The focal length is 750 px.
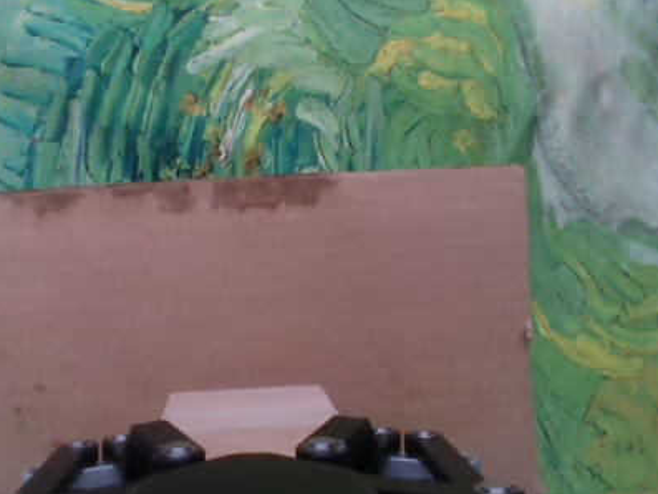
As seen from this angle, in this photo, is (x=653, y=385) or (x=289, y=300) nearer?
(x=289, y=300)

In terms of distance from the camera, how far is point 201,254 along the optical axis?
0.319 metres

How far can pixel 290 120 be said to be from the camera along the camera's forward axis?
335mm

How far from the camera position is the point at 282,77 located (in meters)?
0.331

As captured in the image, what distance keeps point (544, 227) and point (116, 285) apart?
19.6 centimetres

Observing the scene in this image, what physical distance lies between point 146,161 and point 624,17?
0.231 m

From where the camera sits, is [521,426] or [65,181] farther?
[521,426]

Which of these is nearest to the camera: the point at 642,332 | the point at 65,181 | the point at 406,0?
the point at 65,181

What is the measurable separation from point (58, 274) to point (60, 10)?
114mm

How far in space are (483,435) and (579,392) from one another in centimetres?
5.1

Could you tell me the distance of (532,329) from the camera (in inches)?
14.02

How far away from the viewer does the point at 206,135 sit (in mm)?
325

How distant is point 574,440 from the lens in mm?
361

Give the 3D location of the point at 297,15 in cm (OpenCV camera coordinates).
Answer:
(-1.4, -10.3, 33.1)

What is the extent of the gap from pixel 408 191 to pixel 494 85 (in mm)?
65

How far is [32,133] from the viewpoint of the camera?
1.028 feet

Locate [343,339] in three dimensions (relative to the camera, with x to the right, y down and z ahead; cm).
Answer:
(0.6, 4.0, 33.2)

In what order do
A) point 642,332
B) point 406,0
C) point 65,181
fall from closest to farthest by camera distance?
1. point 65,181
2. point 406,0
3. point 642,332

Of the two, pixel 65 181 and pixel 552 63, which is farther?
pixel 552 63

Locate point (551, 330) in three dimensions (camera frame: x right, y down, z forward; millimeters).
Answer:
(102, 38, 358)

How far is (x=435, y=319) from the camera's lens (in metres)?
0.341

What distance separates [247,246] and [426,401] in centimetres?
10.6

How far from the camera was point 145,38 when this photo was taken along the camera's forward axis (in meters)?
0.321
